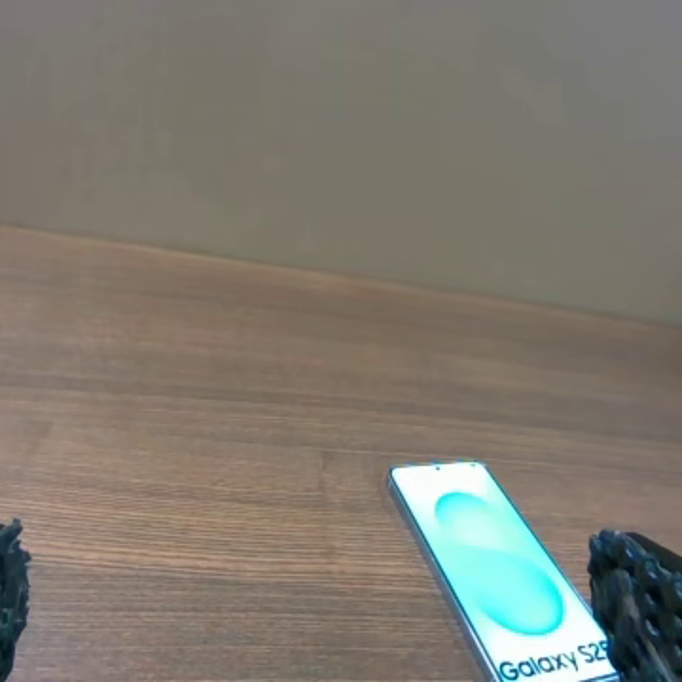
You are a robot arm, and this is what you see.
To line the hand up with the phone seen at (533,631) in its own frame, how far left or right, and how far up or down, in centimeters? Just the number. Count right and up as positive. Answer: 10.2, -18.1
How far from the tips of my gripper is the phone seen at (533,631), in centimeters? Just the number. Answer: 24.6
